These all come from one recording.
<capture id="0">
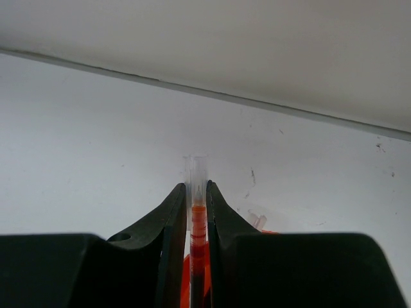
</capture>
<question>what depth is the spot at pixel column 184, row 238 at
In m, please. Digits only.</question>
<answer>0.124</answer>
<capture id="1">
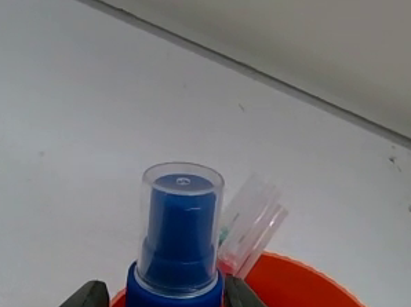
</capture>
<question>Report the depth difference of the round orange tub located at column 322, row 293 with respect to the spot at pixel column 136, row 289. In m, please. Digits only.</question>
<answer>0.123</answer>
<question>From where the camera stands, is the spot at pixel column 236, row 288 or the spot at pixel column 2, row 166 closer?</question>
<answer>spot at pixel column 236, row 288</answer>
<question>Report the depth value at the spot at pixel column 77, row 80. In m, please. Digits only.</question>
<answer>0.385</answer>
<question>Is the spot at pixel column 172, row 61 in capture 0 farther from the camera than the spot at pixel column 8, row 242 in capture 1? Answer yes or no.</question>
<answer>yes</answer>
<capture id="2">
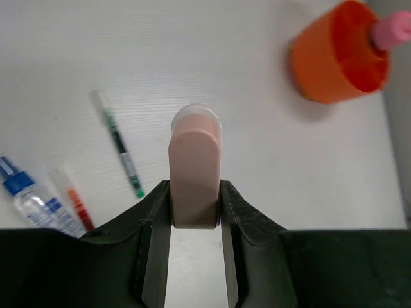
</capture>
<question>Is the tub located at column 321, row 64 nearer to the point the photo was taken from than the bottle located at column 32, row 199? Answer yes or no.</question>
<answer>no</answer>
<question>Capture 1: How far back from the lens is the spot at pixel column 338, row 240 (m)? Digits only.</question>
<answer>0.377</answer>
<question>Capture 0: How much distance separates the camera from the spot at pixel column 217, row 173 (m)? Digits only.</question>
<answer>0.344</answer>
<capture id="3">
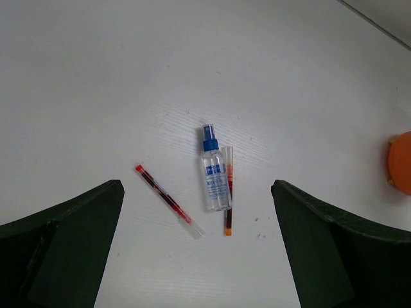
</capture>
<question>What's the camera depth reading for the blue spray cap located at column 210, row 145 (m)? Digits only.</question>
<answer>0.374</answer>
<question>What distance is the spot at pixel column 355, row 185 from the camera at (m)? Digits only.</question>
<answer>0.511</answer>
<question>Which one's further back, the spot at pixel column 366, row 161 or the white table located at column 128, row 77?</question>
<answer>spot at pixel column 366, row 161</answer>
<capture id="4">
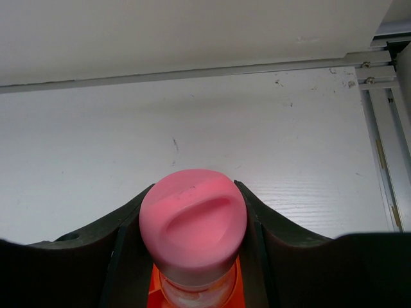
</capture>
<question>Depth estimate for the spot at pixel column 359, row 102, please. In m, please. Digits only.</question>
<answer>0.344</answer>
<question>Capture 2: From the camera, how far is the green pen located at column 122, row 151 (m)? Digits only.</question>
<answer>0.307</answer>
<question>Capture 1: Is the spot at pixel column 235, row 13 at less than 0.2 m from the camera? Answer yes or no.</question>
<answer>no</answer>
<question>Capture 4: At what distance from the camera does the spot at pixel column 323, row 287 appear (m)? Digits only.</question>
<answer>0.041</answer>
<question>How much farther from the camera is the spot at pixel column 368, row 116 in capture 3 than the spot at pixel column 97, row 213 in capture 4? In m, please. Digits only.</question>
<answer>0.190</answer>
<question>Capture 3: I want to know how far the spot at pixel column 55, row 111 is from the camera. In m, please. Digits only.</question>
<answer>0.319</answer>
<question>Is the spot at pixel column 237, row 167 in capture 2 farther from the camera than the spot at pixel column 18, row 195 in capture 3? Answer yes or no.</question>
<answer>yes</answer>
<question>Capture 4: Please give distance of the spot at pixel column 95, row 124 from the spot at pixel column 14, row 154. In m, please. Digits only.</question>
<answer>0.151</answer>
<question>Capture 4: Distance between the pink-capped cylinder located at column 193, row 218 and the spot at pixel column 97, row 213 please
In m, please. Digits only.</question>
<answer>0.298</answer>
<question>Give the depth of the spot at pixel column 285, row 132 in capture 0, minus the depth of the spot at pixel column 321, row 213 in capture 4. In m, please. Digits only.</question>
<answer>0.074</answer>
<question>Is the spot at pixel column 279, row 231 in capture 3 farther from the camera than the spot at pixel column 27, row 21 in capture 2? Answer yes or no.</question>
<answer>yes</answer>
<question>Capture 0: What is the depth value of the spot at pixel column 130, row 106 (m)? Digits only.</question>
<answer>0.428</answer>
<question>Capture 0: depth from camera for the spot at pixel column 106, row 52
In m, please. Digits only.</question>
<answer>0.475</answer>
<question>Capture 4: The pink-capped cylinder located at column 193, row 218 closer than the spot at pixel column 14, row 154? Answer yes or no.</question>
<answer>yes</answer>
